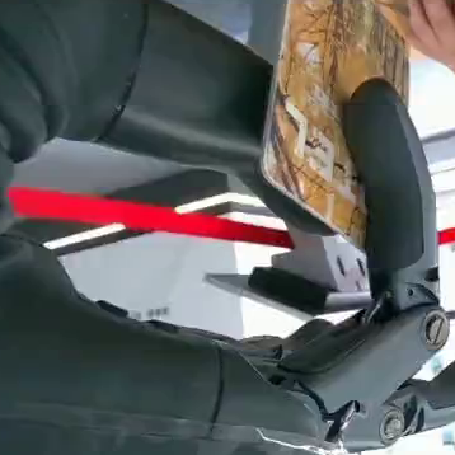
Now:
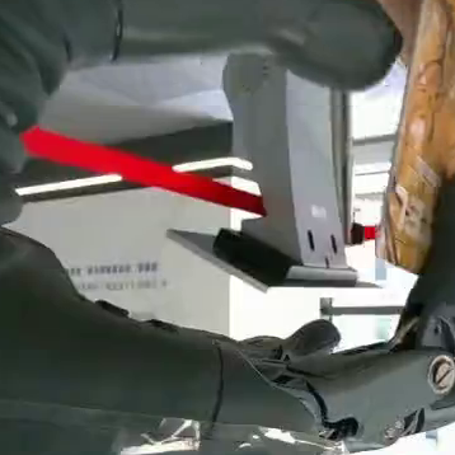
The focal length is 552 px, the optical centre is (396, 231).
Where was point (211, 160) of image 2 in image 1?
[209, 199]
